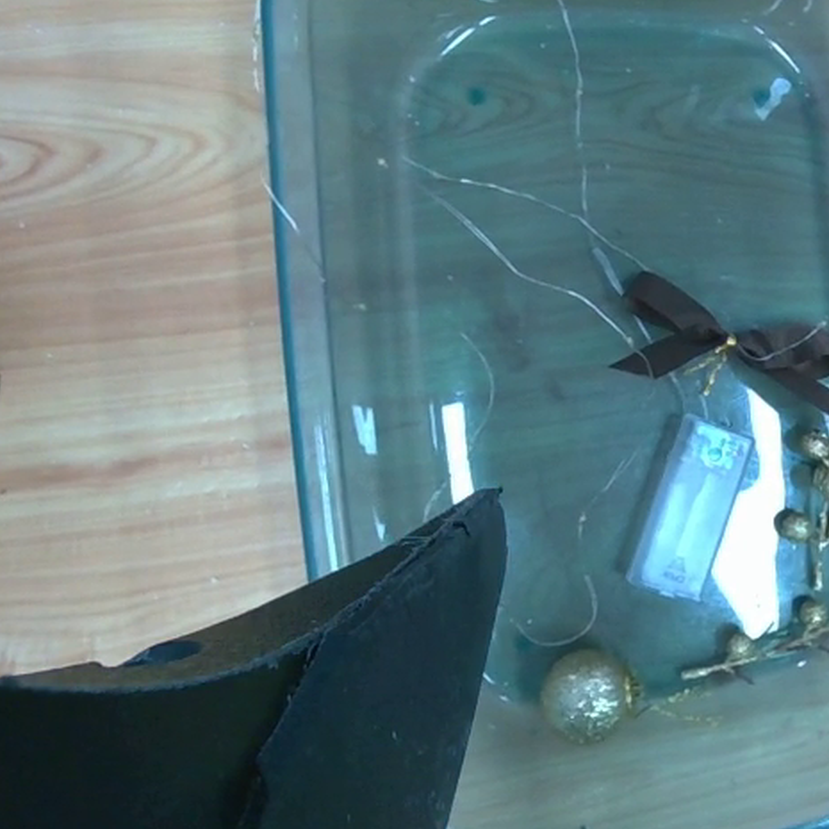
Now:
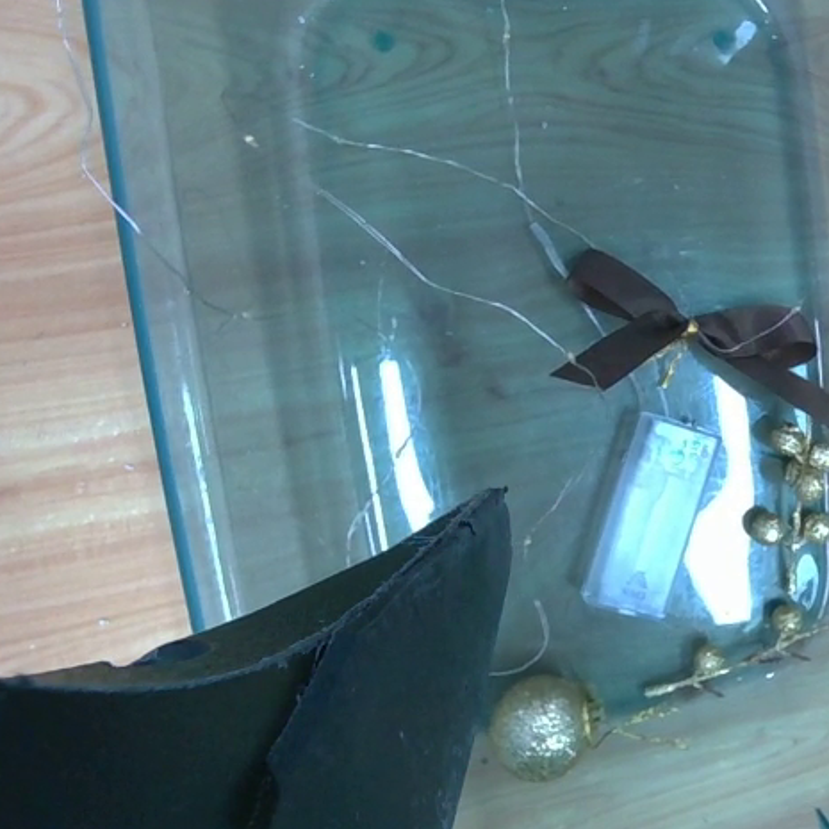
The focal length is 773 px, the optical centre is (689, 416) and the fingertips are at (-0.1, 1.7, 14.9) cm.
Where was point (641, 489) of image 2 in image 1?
[683, 483]
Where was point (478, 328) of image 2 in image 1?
[544, 338]
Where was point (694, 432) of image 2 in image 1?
[731, 433]
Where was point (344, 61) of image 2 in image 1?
[444, 112]
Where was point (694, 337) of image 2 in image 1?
[733, 350]
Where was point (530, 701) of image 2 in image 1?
[578, 668]
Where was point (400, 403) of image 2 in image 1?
[475, 400]
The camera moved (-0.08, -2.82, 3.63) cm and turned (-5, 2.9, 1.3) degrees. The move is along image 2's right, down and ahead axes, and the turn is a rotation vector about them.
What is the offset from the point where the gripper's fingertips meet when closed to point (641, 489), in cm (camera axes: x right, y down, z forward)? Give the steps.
Match in image 1: (683, 483)
Lens distortion: small
Without the rotation = (683, 483) rotated by (5, -2.9, -1.3) degrees = (645, 416)
Shift in y = 416 - 489 = -73 px
Pixels from centre = 416 - 416 = 0 px
Depth = (focal length * move down - pixels from centre * move ahead) / shift = (773 * (-2.82) - 0 * 3.63) / (-73) = (-2179.86 - 0) / (-73) = -2179.86 / (-73) = 29.9 cm
Right of the camera = (x - centre x) * depth / focal length = (641 - 689) * 29.9 / 773 = -1.9 cm
Down from the camera = (y - centre y) * depth / focal length = (489 - 416) * 29.9 / 773 = 2.8 cm
Offset = (right, down, depth) - fingertips = (-1.9, 2.8, 29.9) - (-0.1, 1.7, 14.9) = (-1.8, 1.1, 15.0) cm
Between the fingers? no
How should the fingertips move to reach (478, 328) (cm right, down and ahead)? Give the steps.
Match in image 1: (544, 338)
Lens distortion: small
Without the rotation = (544, 338) rotated by (5, -2.9, -1.3) degrees = (498, 272)
Shift in y = 272 - 328 = -56 px
Pixels from centre = 272 - 416 = -144 px
Depth = (focal length * move down - pixels from centre * move ahead) / shift = (773 * (-2.82) - (-144) * 3.63) / (-56) = (-2179.86 - (-522.72)) / (-56) = -1657.14 / (-56) = 29.6 cm
Right of the camera = (x - centre x) * depth / focal length = (478 - 689) * 29.6 / 773 = -8.1 cm
Down from the camera = (y - centre y) * depth / focal length = (328 - 416) * 29.6 / 773 = -3.4 cm
Offset = (right, down, depth) - fingertips = (-8.1, -3.4, 29.6) - (-0.1, 1.7, 14.9) = (-8.0, -5.1, 14.7) cm
Between the fingers? no
